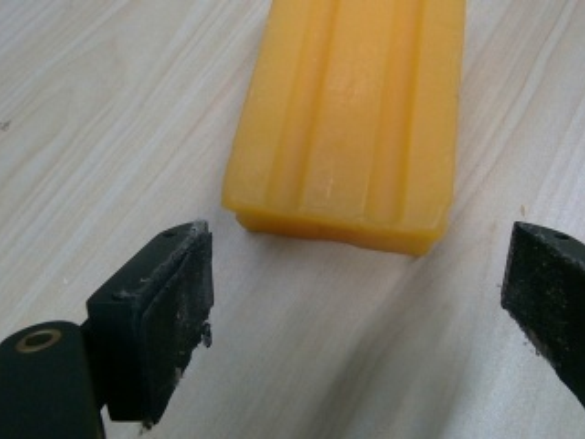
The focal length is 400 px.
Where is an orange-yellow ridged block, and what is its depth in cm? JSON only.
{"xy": [344, 158], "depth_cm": 12.6}
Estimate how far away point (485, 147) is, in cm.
15.8
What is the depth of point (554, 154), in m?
0.156
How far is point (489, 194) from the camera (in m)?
0.152
